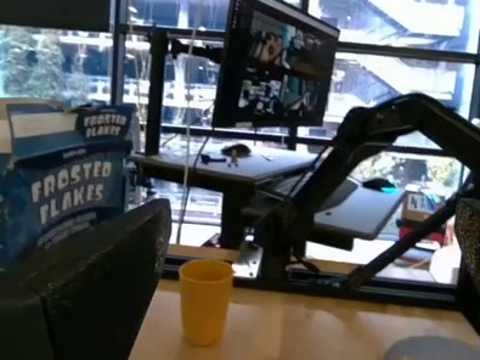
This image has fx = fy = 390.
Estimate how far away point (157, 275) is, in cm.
9.9
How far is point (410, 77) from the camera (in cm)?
334.0
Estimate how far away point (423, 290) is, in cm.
76.7
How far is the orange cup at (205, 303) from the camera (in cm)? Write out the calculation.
True size ≈ 6.7 cm
Edges: (181, 303), (229, 303)
Apparent size = 229 − 181 = 48 px
Depth = focal length × true size / apparent size = 390 × 6.7 / 48 = 54.4 cm
